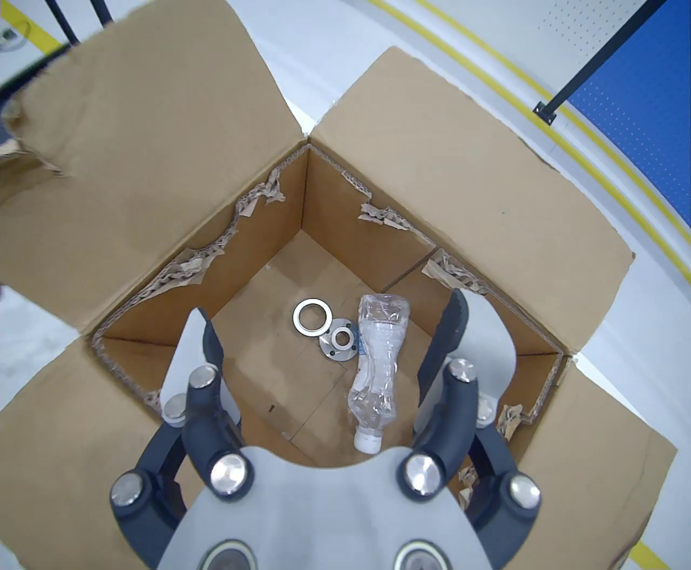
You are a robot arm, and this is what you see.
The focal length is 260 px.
Input: Does the open box @ [485, 215] lie beyond 0.11 m of the camera?
Output: Yes
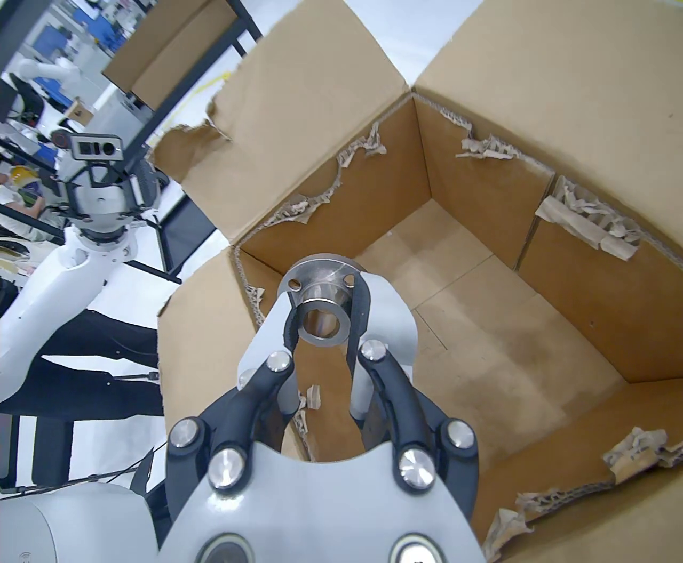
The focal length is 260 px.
Input: Does the spot at [193, 192] lie beyond 0.1 m of the camera?
Output: Yes
